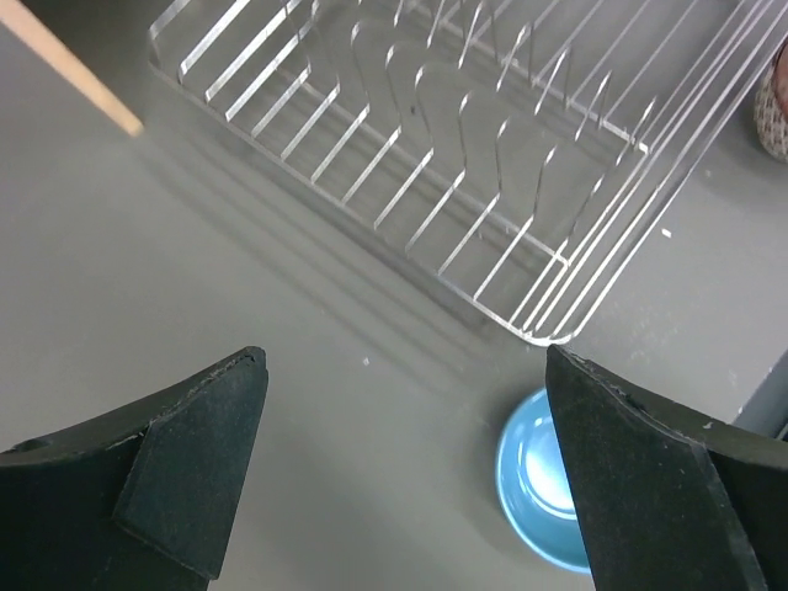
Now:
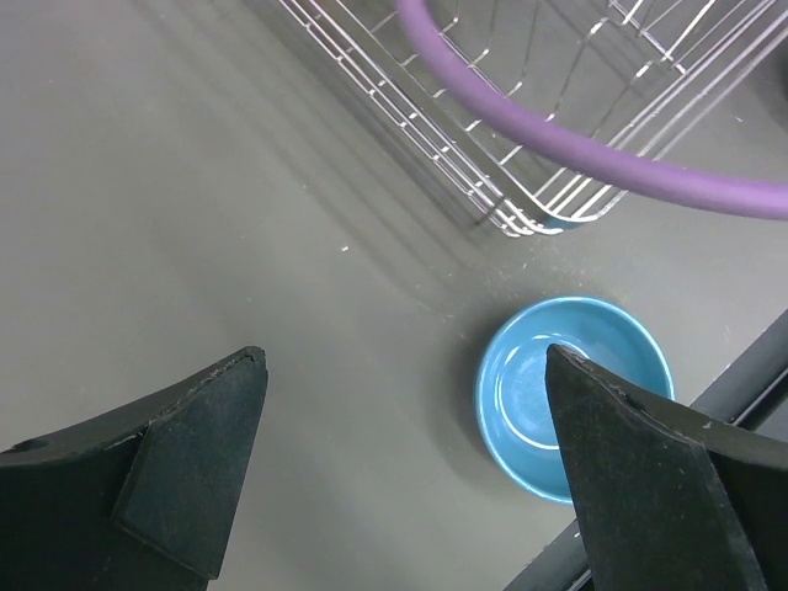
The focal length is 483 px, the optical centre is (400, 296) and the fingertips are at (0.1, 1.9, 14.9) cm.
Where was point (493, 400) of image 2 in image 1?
[513, 474]
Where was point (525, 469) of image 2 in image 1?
[546, 539]
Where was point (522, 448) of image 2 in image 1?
[544, 518]
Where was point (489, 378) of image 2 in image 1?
[508, 453]
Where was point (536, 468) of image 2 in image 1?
[558, 537]
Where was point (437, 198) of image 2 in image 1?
[446, 304]
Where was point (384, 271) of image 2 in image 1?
[403, 373]
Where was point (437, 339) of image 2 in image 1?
[457, 425]
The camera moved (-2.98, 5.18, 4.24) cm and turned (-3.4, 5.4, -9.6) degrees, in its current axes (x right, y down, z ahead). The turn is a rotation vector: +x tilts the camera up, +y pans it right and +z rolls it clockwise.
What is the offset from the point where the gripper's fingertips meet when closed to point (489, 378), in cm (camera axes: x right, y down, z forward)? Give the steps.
In image 1: (508, 453)
Lens distortion: small
Corrected for the turn = (508, 453) rotated by (3.4, -5.4, 9.6) degrees = (435, 432)
Parallax in x = 435 - 489 = -54 px
Pixels from centre = 435 - 400 = 35 px
Depth = (focal length * move right - pixels from centre * move ahead) / parallax = (483 * (-2.98) - 35 * 4.24) / (-54) = (-1439.34 - 148.4) / (-54) = -1587.74 / (-54) = 29.4 cm
Right of the camera = (x - centre x) * depth / focal length = (489 - 400) * 29.4 / 483 = 5.4 cm
Down from the camera = (y - centre y) * depth / focal length = (378 - 296) * 29.4 / 483 = 5.0 cm
Offset = (right, down, depth) - fingertips = (5.4, 5.0, 29.4) - (0.1, 1.9, 14.9) = (5.3, 3.1, 14.5) cm
Would closing now pinch that exact spot? no
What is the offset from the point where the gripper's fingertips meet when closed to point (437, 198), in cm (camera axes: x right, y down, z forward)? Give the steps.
In image 1: (446, 304)
Lens distortion: small
Corrected for the turn = (446, 304) rotated by (3.4, -5.4, 9.6) degrees = (401, 279)
Parallax in y = 279 - 198 = 81 px
Pixels from centre = 279 - 296 = -17 px
Depth = (focal length * move down - pixels from centre * move ahead) / parallax = (483 * 5.18 - (-17) * 4.24) / 81 = (2501.94 - (-72.08)) / 81 = 2574.02 / 81 = 31.8 cm
Right of the camera = (x - centre x) * depth / focal length = (437 - 400) * 31.8 / 483 = 2.4 cm
Down from the camera = (y - centre y) * depth / focal length = (198 - 296) * 31.8 / 483 = -6.5 cm
Offset = (right, down, depth) - fingertips = (2.4, -6.5, 31.8) - (0.1, 1.9, 14.9) = (2.3, -8.4, 16.9) cm
Would closing now pinch that exact spot? no
